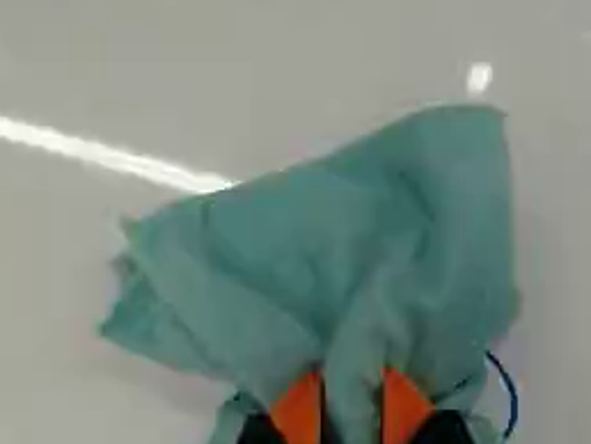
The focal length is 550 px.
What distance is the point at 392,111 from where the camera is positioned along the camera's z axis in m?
0.268

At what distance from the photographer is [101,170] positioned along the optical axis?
27.5 centimetres

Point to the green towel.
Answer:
(383, 248)

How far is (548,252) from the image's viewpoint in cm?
22.4

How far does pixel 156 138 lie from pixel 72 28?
3.54 inches

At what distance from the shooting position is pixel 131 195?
0.266 metres

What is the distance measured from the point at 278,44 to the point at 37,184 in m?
0.136

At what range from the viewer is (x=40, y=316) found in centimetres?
24.4

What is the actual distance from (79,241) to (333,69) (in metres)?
0.147

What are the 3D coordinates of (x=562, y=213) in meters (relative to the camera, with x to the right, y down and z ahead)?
(0.116, -0.003, 0.231)

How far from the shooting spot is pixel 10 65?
313 mm

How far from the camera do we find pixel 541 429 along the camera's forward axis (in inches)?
7.56

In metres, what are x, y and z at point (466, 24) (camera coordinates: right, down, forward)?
(0.086, -0.098, 0.285)

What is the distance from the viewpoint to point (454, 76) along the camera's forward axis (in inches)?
10.70

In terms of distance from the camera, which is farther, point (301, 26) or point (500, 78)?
point (301, 26)
